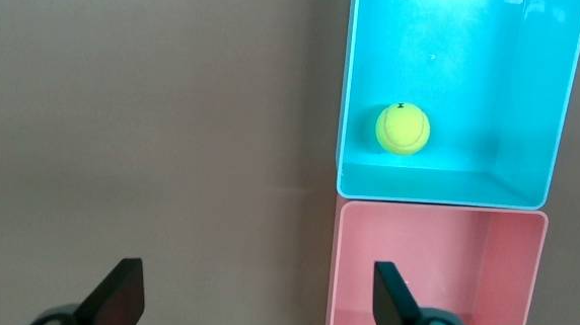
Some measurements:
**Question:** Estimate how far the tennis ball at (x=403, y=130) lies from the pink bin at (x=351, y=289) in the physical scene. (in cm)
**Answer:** Best guess: 26.4 cm.

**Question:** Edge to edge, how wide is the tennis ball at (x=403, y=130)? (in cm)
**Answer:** I'd estimate 6.5 cm.

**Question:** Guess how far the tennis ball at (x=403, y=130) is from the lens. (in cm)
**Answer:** The tennis ball at (x=403, y=130) sits about 46.7 cm away.

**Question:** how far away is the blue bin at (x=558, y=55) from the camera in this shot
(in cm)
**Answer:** Looks like 43.3 cm.

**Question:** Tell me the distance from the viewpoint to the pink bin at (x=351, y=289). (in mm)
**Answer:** Around 578 mm.

